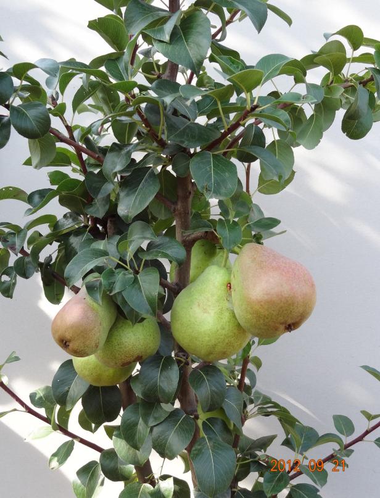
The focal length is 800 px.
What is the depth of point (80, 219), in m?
0.926
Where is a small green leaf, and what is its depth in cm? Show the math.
Location: (173, 434)
Edge pixels: (159, 454), (185, 414)
Size in the image = sqrt((185 - 159)**2 + (454 - 414)**2) = 48 px
Physical size ~ 5.3 cm
Distance from the camera = focal length * physical size / size in the image = 800 * 5.3 / 48 = 88.3 cm
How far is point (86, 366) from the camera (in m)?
0.861
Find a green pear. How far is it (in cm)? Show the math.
Location: (270, 291)
Edge pixels: (243, 247), (293, 329)
Size in the image = sqrt((293 - 243)**2 + (329 - 247)**2) = 96 px
Physical size ~ 9.2 cm
Distance from the camera = focal length * physical size / size in the image = 800 * 9.2 / 96 = 76.7 cm
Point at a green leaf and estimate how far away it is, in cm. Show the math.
Location: (188, 42)
Edge pixels: (174, 62), (206, 16)
Size in the image = sqrt((206 - 174)**2 + (62 - 16)**2) = 56 px
Physical size ~ 5.2 cm
Distance from the camera = focal length * physical size / size in the image = 800 * 5.2 / 56 = 74.3 cm
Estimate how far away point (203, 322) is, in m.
0.791
